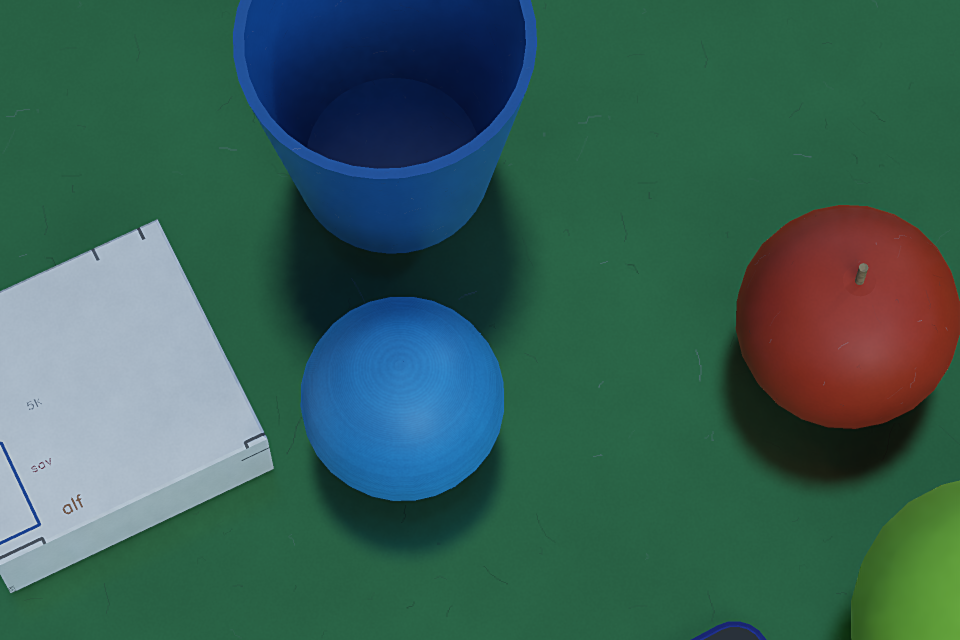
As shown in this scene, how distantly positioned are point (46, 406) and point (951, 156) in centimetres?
27.6

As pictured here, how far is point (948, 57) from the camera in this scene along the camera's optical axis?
93.7 centimetres

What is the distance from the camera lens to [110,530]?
2.863 ft

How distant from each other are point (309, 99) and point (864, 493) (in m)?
0.20

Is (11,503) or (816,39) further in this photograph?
(816,39)

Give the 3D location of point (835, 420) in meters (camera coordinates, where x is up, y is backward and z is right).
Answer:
(-0.028, -0.867, 0.098)

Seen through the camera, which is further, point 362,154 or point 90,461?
point 362,154

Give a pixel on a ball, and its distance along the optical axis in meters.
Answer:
[402,398], 0.842 meters

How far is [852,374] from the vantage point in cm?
85.2

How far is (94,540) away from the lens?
34.41 inches

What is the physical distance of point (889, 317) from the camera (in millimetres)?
849

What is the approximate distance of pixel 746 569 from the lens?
0.88 m

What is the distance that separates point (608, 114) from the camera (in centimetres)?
93.1

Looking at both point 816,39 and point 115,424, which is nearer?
point 115,424

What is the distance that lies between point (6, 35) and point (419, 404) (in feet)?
0.63

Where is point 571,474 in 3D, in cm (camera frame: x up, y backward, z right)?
(-4.4, -89.3, 2.6)

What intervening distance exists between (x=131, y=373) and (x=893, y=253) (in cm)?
21.3

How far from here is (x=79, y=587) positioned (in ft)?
2.89
